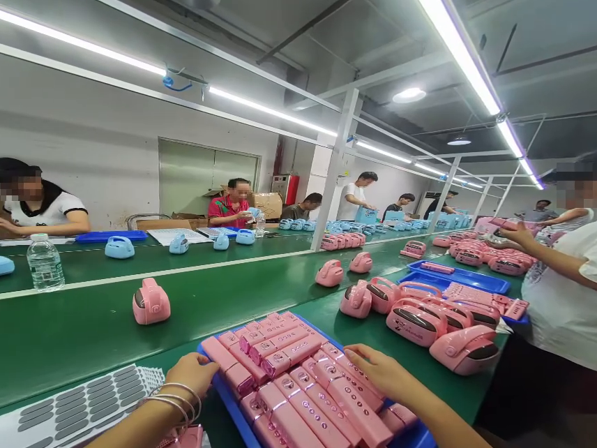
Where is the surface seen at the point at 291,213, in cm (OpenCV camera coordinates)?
(-9.6, -16.5, 263.8)

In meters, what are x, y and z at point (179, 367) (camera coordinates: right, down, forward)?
(-0.160, 0.259, 0.257)

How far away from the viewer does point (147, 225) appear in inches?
75.55

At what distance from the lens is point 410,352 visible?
523mm

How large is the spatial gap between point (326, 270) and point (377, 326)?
265 millimetres

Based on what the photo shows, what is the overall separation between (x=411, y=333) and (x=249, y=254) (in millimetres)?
1002

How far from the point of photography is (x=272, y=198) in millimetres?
3528

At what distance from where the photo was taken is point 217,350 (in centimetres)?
35.5

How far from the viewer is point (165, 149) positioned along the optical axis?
2.834 meters

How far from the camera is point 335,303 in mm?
710

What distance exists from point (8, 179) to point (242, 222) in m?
1.519

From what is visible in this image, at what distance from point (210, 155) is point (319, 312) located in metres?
3.618

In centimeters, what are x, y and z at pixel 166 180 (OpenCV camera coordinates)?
(-202.9, -89.8, 305.3)

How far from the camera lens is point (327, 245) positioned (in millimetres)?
1422

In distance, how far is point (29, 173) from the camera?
2.506 feet

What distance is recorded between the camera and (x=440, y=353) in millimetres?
505
